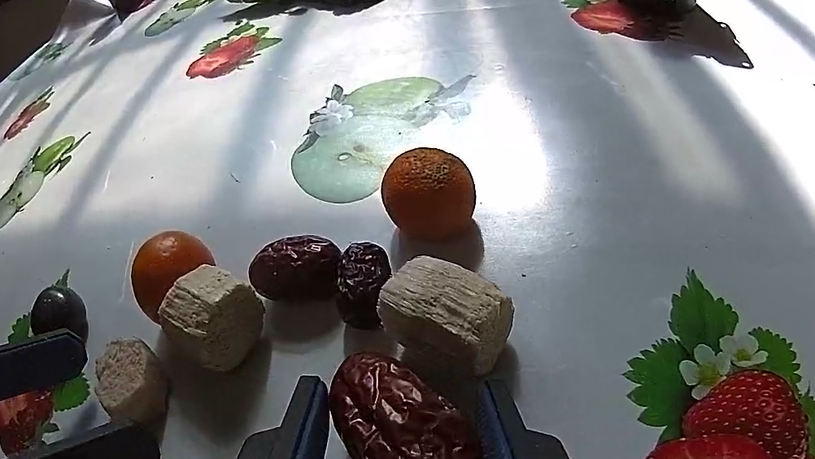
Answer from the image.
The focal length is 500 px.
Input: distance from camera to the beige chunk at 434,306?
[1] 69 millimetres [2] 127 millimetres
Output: [2] 127 millimetres
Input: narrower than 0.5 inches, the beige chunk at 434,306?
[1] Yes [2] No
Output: [2] No
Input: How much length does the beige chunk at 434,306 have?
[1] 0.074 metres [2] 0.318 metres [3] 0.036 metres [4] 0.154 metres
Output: [3] 0.036 metres
